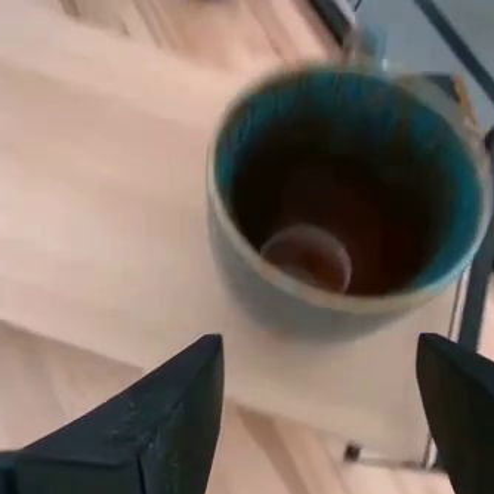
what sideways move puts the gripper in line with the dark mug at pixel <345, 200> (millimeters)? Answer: right by 22 mm
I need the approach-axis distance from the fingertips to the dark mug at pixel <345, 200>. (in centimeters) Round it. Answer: 14 cm
